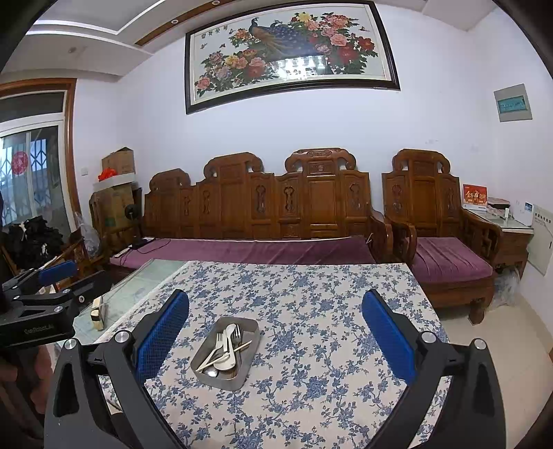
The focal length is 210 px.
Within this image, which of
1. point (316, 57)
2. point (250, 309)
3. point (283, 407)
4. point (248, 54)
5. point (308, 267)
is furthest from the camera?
point (248, 54)

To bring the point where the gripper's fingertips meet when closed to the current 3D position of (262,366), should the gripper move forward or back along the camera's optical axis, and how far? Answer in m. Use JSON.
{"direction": "forward", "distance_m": 0.319}

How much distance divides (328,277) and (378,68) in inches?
61.95

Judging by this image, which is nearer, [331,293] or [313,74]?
[331,293]

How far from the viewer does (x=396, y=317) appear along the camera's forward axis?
8.3cm

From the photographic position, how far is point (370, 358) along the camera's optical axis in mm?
420

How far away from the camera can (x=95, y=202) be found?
5.056 feet

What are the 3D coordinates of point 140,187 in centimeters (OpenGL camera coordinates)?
(-149.0, 50.3, -197.8)

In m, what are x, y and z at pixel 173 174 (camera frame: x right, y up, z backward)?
(-0.958, 0.550, -1.796)

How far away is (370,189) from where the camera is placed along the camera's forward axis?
1.412m

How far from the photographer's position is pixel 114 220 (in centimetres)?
162.4

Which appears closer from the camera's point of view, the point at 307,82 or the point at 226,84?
the point at 307,82

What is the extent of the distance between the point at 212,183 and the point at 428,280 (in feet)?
5.525

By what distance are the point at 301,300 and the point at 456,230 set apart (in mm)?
1415

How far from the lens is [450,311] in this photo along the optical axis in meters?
0.841

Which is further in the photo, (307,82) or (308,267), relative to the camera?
(307,82)

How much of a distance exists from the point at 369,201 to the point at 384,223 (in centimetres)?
52.7

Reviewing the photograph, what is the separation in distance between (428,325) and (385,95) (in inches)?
60.92

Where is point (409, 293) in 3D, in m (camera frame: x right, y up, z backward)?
(0.479, -0.213, -0.628)

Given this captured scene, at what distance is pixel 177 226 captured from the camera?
1828 millimetres

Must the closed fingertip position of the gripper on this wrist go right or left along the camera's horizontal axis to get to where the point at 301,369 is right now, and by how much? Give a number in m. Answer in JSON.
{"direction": "right", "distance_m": 0.062}

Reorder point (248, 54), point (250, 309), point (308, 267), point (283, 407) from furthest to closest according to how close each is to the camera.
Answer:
point (248, 54) > point (308, 267) > point (250, 309) > point (283, 407)

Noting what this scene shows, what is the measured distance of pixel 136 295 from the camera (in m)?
0.767

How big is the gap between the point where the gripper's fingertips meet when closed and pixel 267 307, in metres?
0.586

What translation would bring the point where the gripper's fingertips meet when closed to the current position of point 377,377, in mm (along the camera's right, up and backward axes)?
(232, -292, -231)

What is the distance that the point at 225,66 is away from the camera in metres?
1.373

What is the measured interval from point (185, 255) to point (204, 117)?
117.9 centimetres
